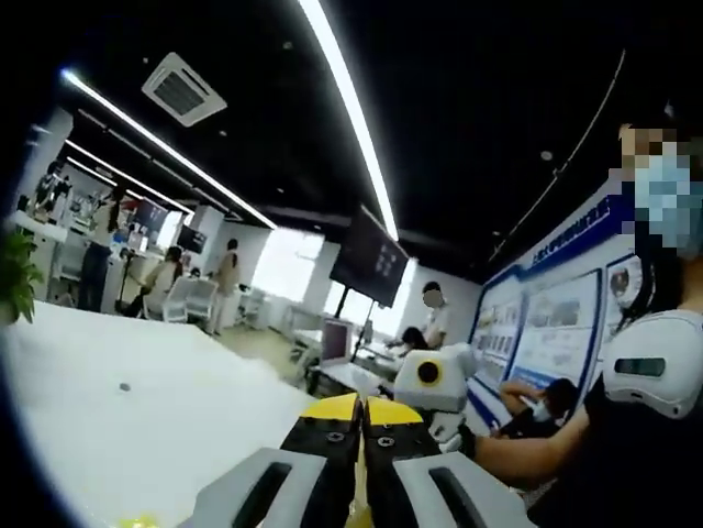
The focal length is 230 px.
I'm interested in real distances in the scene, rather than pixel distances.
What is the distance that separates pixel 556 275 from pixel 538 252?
0.66m

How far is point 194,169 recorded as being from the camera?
9.496 ft

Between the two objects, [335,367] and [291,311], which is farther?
[291,311]

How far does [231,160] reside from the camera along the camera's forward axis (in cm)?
278.3

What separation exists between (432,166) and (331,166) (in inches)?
50.64

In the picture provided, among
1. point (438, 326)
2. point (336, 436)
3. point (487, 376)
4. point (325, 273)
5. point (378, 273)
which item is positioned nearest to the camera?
point (336, 436)

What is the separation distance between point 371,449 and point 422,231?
405.5 centimetres

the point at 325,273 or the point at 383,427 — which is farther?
the point at 325,273

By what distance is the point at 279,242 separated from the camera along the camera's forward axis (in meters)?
5.51

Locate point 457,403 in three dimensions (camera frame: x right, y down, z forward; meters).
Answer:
(0.094, 0.115, 0.198)

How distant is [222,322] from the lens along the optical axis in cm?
362.1

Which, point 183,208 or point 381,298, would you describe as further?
point 183,208

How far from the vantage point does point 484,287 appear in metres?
4.38

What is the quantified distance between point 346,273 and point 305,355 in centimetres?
161.5

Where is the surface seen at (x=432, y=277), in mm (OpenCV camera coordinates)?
(1467, -210, 4816)

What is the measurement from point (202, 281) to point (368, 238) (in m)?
2.56

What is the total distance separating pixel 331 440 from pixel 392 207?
351.0cm

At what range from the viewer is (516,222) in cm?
253.0

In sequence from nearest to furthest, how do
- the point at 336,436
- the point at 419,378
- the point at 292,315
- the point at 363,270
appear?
the point at 336,436
the point at 419,378
the point at 363,270
the point at 292,315

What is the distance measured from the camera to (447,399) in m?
0.20

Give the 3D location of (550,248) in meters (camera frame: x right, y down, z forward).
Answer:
(2.028, -0.428, 1.889)

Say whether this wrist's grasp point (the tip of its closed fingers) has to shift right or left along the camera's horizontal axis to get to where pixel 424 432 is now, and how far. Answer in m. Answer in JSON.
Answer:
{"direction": "right", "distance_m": 0.024}

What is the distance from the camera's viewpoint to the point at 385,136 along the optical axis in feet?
6.24

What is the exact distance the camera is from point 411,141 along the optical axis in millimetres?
1872

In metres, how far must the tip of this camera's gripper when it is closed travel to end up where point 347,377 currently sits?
0.99

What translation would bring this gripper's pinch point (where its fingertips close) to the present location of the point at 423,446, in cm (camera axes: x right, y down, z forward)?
(2.2, 0.1, -6.3)

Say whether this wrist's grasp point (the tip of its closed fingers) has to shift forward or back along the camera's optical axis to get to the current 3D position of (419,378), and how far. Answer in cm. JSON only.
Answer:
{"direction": "forward", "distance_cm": 9.3}
